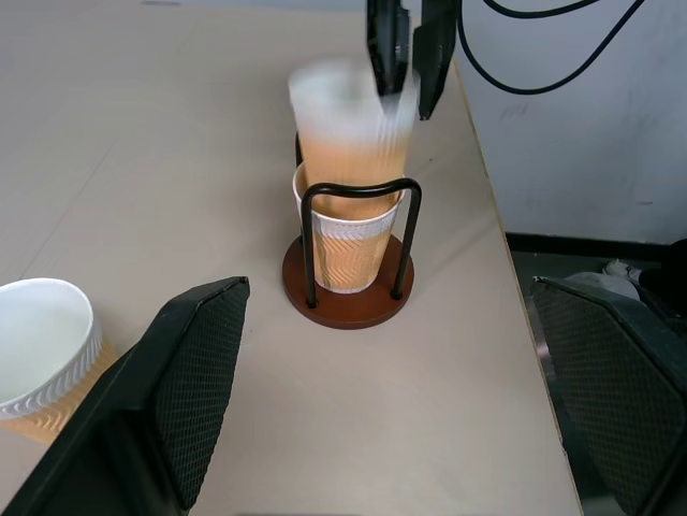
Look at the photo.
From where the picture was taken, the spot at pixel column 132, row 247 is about 0.353 metres away.
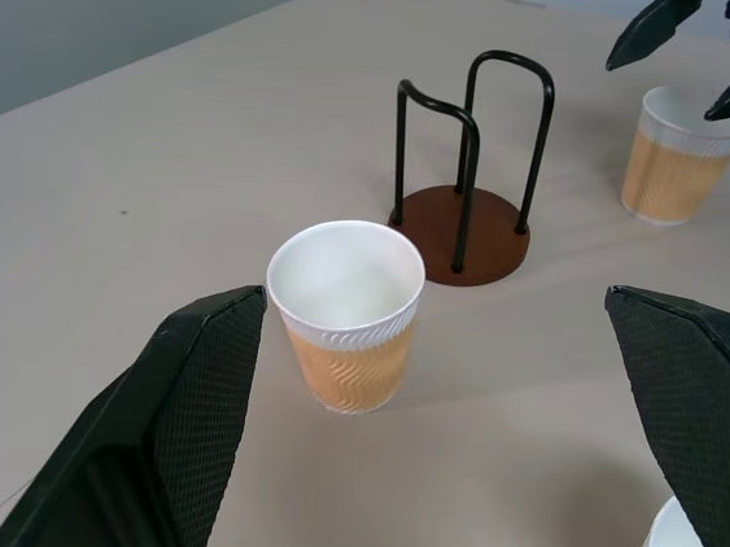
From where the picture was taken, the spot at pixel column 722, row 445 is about 0.068 metres away.
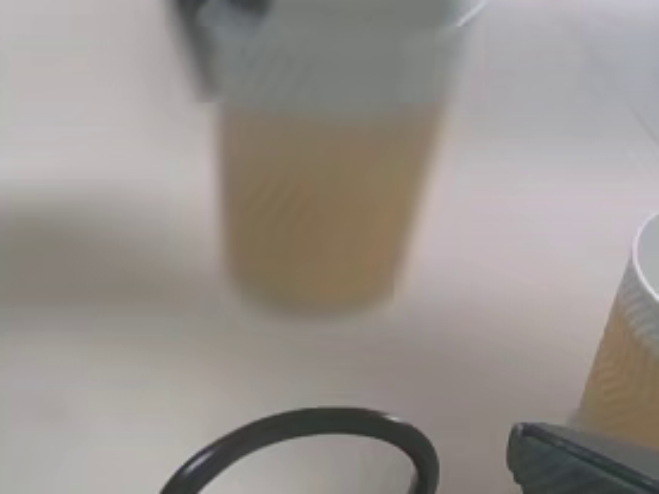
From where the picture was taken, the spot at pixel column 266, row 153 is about 0.242 metres away.
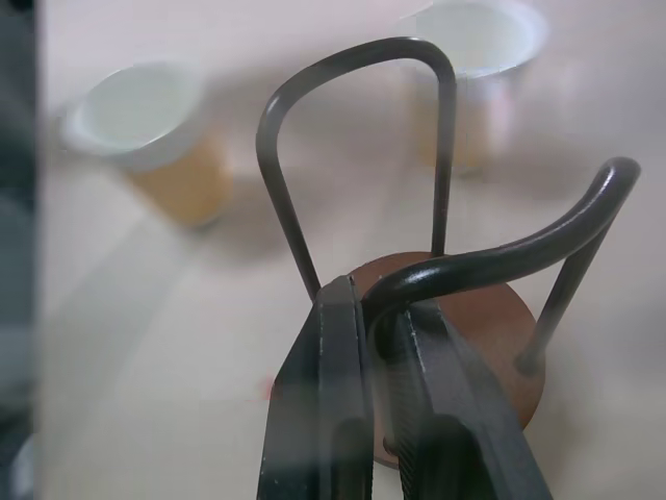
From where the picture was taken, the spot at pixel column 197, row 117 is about 0.221 metres away.
